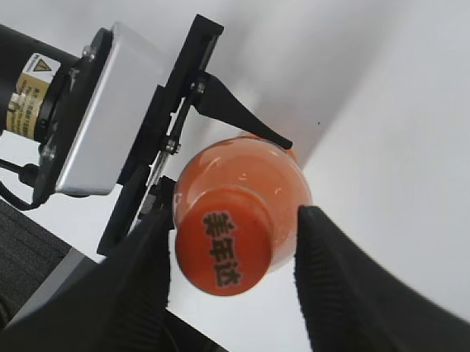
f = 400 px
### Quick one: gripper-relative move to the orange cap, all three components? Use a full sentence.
The end effector reaches the orange cap with its fingertips after moving 0.3 centimeters to the left, 0.1 centimeters down and 0.1 centimeters back.

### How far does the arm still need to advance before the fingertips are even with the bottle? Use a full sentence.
Ignoring sideways offset, the bottle is ahead of the fingertips along the approach axis by 1.4 centimeters.

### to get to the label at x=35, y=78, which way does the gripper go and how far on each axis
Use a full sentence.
From the current fingertip position, the label at x=35, y=78 is reached by moving 10.5 centimeters to the left, 1.9 centimeters up and 12.4 centimeters forward.

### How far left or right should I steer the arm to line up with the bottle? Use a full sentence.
The left-right offset of the bottle with respect to the end effector is 0.3 centimeters to the right.

